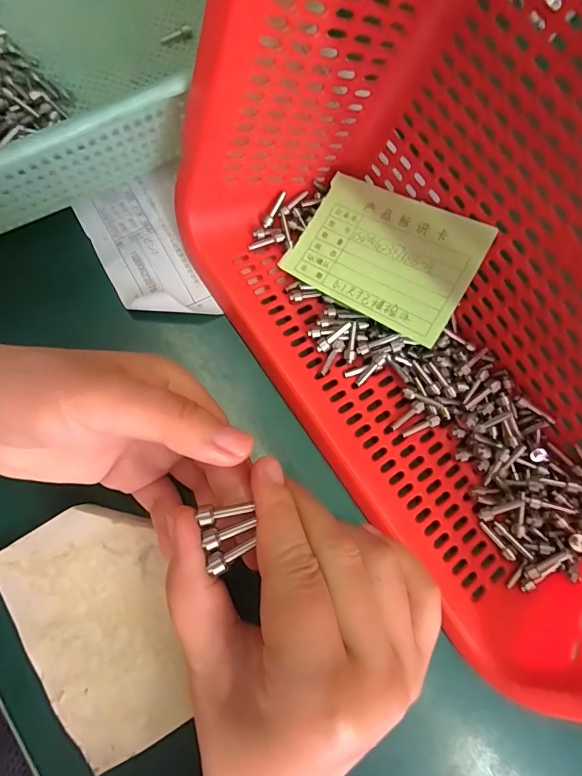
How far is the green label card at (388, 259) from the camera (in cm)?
24.1
